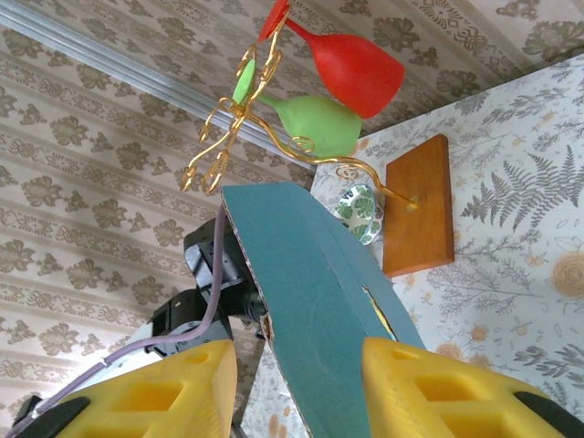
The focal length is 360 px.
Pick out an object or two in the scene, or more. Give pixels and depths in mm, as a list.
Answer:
- back wall (91, 119): 785 mm

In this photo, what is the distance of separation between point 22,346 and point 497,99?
97.1 cm

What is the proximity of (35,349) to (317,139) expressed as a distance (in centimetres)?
72.1

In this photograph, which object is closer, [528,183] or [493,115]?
[528,183]

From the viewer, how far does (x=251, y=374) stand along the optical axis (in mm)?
927

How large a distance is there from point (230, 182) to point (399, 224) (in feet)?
1.626

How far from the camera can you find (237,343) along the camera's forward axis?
916 millimetres

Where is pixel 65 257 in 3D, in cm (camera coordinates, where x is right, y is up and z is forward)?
(-49.1, -8.3, 75.5)

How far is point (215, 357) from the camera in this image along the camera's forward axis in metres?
0.078

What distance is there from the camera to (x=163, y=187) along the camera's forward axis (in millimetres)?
849

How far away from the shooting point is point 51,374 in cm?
73.4

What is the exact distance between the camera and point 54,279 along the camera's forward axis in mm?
744

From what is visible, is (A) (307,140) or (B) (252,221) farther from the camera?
(A) (307,140)

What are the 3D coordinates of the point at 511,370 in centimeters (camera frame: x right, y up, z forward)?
(22.8, -15.9, 37.0)

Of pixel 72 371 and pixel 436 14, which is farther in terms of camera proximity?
pixel 72 371

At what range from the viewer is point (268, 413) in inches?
29.22

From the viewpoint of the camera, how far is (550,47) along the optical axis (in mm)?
445

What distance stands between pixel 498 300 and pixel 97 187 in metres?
0.790
